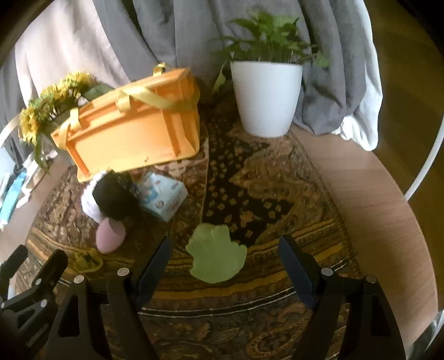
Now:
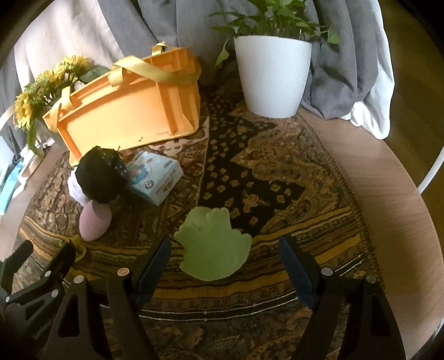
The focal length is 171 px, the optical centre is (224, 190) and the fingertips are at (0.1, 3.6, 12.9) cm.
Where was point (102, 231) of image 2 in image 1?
[118, 245]
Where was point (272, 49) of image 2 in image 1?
[265, 74]
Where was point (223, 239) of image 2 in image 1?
[224, 250]
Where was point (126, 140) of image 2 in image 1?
[133, 160]
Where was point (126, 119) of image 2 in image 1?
[133, 141]
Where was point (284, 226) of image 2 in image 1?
[274, 237]
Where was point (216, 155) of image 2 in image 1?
[216, 176]
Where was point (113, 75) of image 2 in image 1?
[121, 102]
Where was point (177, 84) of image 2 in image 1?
[179, 110]
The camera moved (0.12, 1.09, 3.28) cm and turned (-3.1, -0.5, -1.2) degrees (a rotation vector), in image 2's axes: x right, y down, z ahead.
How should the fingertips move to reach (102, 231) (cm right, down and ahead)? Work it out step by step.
Same point in image 1: (118, 245)
Lens distortion: too large to triangulate
Depth ≈ 15.0 cm
Right of the camera ≈ -13.5 cm
Down from the camera ≈ 4.6 cm
Offset = (right, down, depth) − fingertips = (-13.5, 4.6, 15.0) − (0.1, 3.6, 12.9) = (-13.6, 1.0, 2.1) cm
Between the fingers? no
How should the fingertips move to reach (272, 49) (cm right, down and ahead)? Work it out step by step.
Same point in image 1: (265, 74)
Lens distortion: too large to triangulate
Depth ≈ 17.9 cm
Right of the camera ≈ 7.0 cm
Down from the camera ≈ -20.7 cm
Offset = (right, down, depth) − fingertips = (7.0, -20.7, 17.9) − (0.1, 3.6, 12.9) = (6.9, -24.3, 5.0) cm
Between the fingers? no
